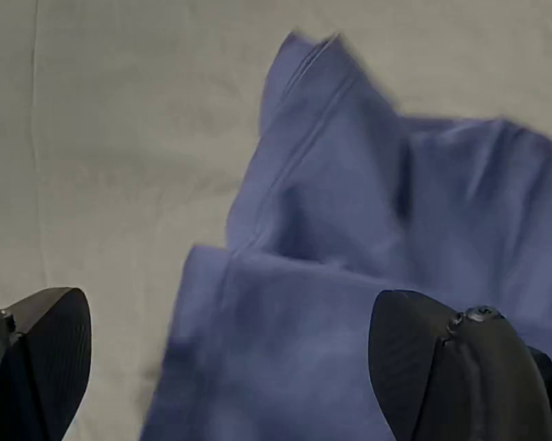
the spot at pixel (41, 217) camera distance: 152 millimetres
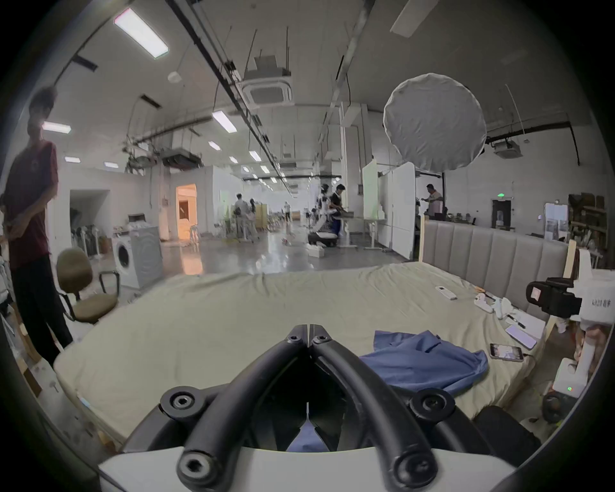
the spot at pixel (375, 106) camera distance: 5428 millimetres
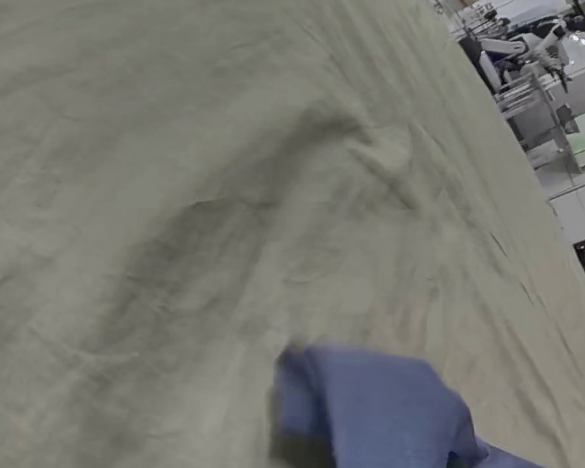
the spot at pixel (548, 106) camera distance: 3175 millimetres
